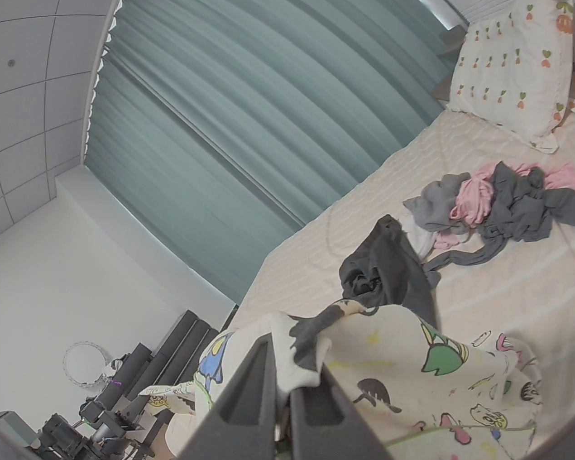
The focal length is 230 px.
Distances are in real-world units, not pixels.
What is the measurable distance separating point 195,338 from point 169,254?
1077mm

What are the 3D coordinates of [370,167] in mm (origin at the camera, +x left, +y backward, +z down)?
(-567, -1509, -415)

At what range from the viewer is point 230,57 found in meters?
1.321

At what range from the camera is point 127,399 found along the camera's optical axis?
1.669 m

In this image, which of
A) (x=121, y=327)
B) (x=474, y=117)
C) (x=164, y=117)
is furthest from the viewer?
(x=121, y=327)

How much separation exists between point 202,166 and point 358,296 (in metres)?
1.785

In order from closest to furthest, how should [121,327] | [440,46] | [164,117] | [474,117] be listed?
[474,117] < [440,46] < [164,117] < [121,327]

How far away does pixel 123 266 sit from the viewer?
250.3 cm

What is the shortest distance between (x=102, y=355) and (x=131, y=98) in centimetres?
266.7

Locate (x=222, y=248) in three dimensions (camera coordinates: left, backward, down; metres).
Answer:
(0.692, -2.431, 0.204)

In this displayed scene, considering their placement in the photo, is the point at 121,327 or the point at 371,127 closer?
the point at 371,127

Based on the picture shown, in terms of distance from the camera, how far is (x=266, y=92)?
1412mm

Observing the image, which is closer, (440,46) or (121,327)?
(440,46)

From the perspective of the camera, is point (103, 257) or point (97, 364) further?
point (103, 257)

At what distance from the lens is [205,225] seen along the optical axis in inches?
90.63

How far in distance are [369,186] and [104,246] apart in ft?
9.830

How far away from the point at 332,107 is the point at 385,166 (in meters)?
0.536

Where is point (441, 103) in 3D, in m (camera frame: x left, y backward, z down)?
(-0.976, -1.193, -0.768)

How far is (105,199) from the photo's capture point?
2466 millimetres

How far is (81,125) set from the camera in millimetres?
1965

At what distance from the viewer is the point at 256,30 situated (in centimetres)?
117.9

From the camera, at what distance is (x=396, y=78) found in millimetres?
1188

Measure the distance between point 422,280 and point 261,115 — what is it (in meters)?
1.470
